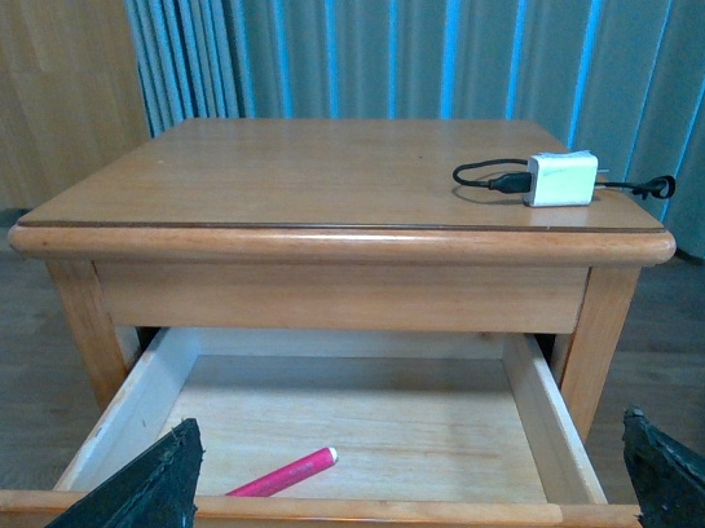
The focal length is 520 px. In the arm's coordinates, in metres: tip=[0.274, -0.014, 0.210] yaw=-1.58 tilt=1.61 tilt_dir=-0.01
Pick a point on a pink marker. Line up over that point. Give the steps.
Pink marker: pixel (282, 471)
Where the gripper would land: below the picture
Gap right in the picture ≈ -0.079 m
Gap up in the picture ≈ 0.231 m
Picture right, in the arm's axes = (cos(yaw), sin(yaw)) = (cos(-1.58), sin(-1.58)) = (-0.009, -1.000)
Picture up, in the arm's axes = (-sin(yaw), cos(yaw)) = (1.000, -0.009)
Move = gap right * picture right + gap up * picture up = -0.079 * (-0.009, -1.000) + 0.231 * (1.000, -0.009) = (0.232, 0.077) m
New position = tip + move = (0.274, -0.014) + (0.232, 0.077) = (0.506, 0.063) m
Length of the move = sqrt(0.232^2 + 0.077^2) = 0.244 m
Lined up before moving (within 0.02 m)? 0.244 >= 0.02, so no
